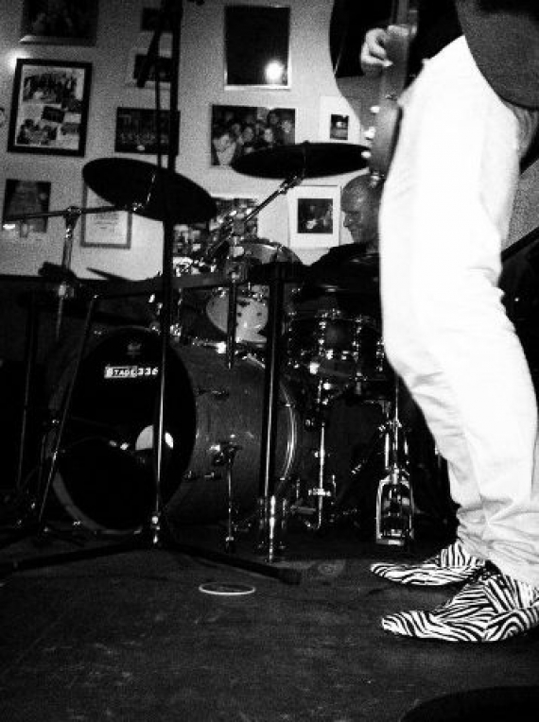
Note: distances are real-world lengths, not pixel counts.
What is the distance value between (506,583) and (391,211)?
0.64 meters

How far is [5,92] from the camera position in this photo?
4.20 metres

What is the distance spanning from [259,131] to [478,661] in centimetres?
373

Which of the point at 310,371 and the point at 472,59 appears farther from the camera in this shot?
the point at 310,371

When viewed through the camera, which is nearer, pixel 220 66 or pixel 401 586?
pixel 401 586

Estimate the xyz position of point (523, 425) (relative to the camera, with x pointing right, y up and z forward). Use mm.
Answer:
(371, -95, 980)

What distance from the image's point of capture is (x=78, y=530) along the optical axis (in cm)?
247

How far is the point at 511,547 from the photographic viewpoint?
1.01 meters

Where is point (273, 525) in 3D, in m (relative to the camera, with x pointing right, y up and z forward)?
(0.01, -0.47, 1.90)

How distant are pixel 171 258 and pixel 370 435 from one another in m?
2.19

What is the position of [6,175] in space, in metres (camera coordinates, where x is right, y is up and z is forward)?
(-1.62, 1.14, 4.12)

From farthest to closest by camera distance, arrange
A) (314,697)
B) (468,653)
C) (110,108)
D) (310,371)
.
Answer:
(110,108), (310,371), (468,653), (314,697)

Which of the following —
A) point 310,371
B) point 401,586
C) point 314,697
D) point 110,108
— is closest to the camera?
point 314,697

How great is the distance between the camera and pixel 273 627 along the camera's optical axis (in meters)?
1.14

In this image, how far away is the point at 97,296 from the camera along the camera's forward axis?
79.6 inches

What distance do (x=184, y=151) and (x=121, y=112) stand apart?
0.47 meters

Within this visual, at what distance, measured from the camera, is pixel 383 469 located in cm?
266

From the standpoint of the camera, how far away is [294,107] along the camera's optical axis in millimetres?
4207

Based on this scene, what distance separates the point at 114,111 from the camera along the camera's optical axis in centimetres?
418

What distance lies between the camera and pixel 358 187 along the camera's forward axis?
3381 millimetres

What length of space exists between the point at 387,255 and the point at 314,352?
1426 mm

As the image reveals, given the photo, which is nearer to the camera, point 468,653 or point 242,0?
point 468,653

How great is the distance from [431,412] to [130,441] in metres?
1.82
